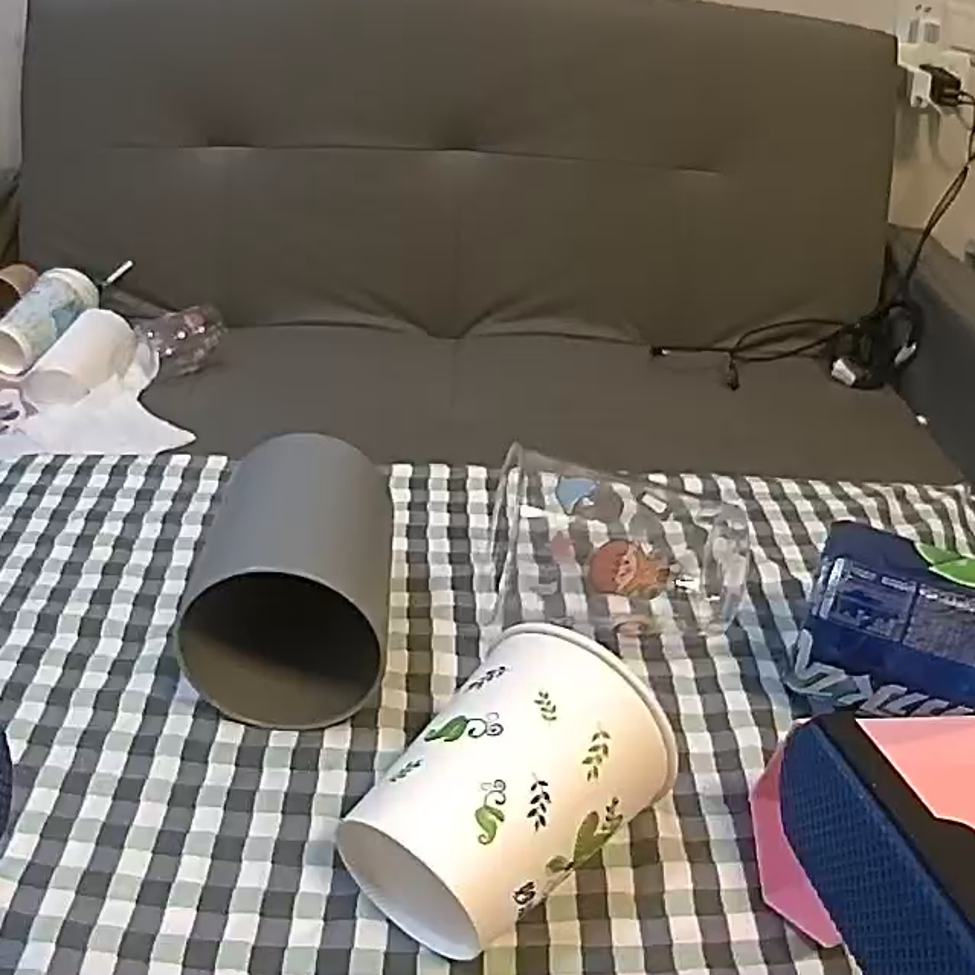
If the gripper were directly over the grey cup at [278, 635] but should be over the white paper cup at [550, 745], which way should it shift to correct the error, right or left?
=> Right.
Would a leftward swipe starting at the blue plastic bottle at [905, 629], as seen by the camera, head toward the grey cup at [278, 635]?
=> Yes.
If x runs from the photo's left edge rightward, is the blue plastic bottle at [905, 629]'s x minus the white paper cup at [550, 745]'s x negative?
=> No.
